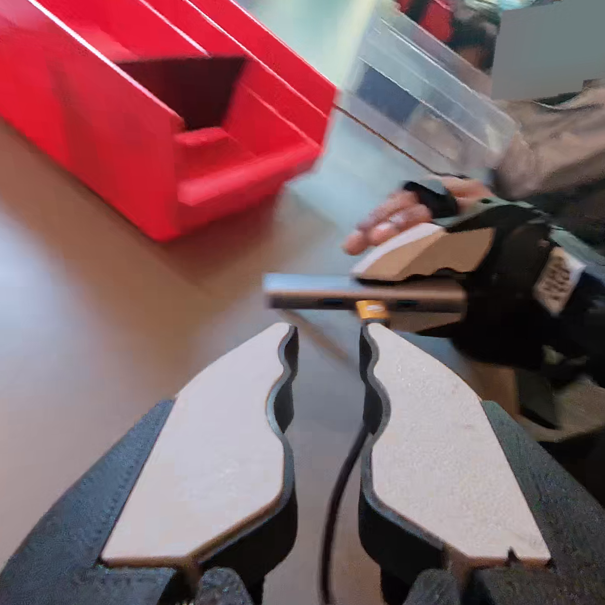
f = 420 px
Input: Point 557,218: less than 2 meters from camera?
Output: yes
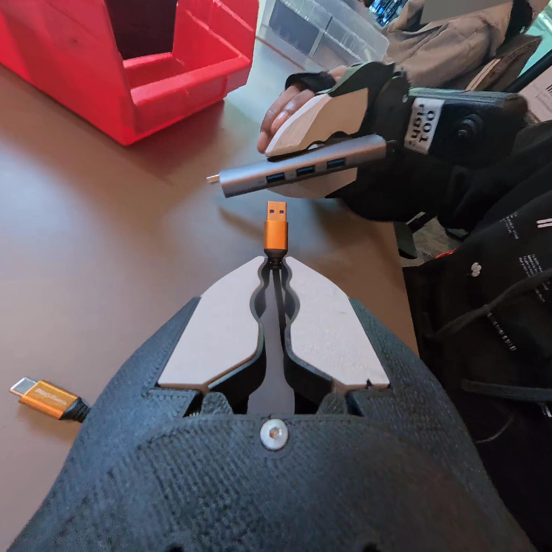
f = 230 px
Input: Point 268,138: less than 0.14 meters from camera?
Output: no
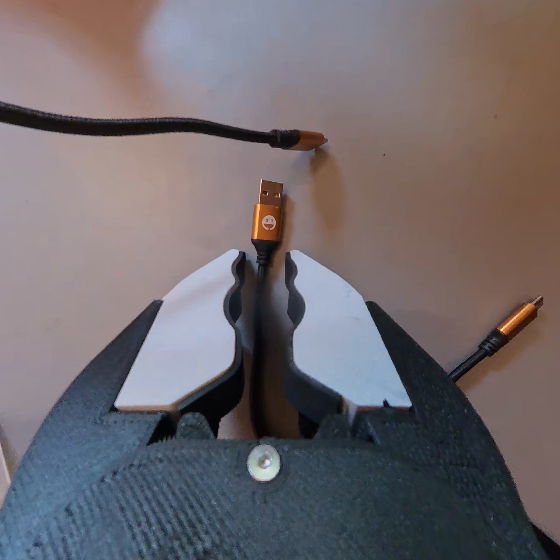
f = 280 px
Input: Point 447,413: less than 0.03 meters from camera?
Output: no
